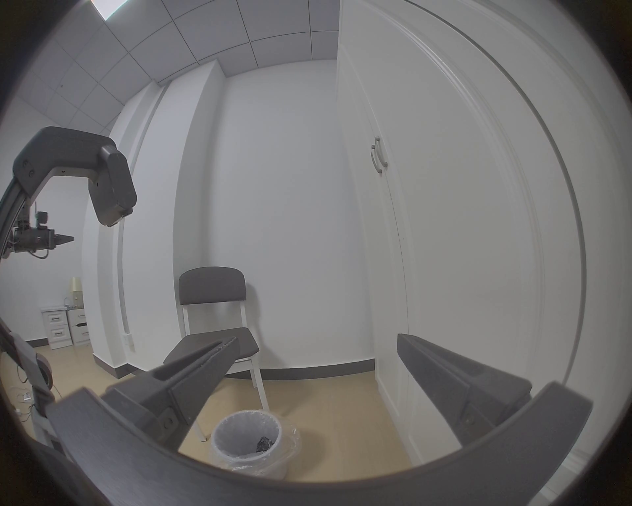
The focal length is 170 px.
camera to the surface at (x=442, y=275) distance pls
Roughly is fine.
11 inches
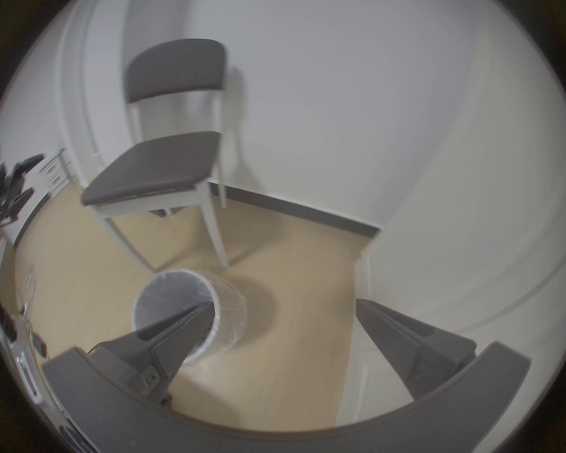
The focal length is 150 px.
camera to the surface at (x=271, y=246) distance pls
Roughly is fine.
28 inches
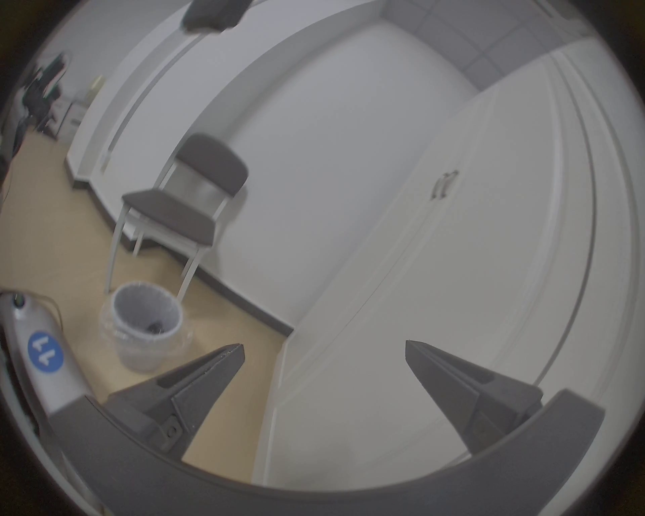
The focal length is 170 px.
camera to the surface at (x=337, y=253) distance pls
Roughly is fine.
42 inches
